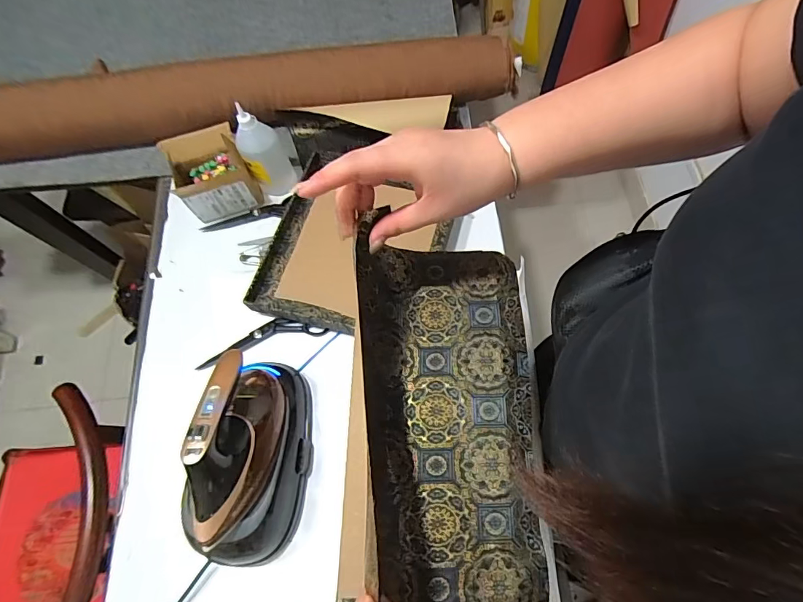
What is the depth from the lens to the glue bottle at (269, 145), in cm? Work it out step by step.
Opposite edges: (235, 103), (288, 194)
Actual size parallel to the image plane ≈ 20.1 cm
Size in pixels = √((288 − 235)² + (194 − 103)²) = 105 px
Focal length ≈ 440 px
Distance = focal length × actual size / size in pixels = 440 × 20.1 / 105 = 84.2 cm
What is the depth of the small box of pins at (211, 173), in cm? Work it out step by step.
Opposite edges: (197, 130), (228, 220)
Actual size parallel to the image plane ≈ 18.4 cm
Size in pixels = √((228 − 197)² + (220 − 130)²) = 95 px
Distance = focal length × actual size / size in pixels = 440 × 18.4 / 95 = 85.2 cm
